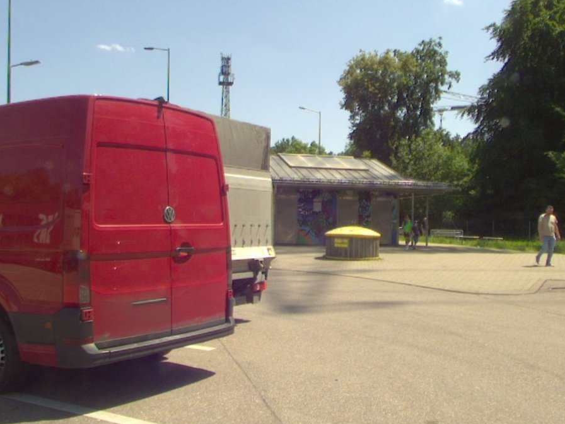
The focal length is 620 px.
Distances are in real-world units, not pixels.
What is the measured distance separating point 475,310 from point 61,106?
7.89m

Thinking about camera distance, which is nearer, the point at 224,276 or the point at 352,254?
the point at 224,276

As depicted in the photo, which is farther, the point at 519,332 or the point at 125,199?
the point at 519,332

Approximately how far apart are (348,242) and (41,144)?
16261 mm

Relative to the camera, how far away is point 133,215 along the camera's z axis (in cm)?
520

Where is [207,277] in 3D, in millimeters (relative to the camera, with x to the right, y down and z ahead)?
(-715, 602, 5893)

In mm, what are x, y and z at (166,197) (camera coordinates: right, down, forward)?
(-1034, -125, 5498)

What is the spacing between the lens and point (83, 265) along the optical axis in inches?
190

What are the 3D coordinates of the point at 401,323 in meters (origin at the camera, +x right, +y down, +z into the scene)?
(1.76, 1.59, 9.17)

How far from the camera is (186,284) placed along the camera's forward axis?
566 cm

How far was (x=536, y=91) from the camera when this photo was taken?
171ft

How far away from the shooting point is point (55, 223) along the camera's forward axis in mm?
4980

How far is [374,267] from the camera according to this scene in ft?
61.4

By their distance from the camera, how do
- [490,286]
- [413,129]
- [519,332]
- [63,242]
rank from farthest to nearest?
[413,129], [490,286], [519,332], [63,242]

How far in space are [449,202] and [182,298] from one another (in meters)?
45.1

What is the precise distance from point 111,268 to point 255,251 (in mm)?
4277

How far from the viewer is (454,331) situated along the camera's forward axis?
8.53 meters

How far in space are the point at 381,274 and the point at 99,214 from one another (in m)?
12.9

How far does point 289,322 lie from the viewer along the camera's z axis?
30.2ft

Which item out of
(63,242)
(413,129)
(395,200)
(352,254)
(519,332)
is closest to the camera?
(63,242)

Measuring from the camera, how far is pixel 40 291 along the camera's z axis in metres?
5.03

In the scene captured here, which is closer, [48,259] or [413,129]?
[48,259]

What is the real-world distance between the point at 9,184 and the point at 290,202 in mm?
24014
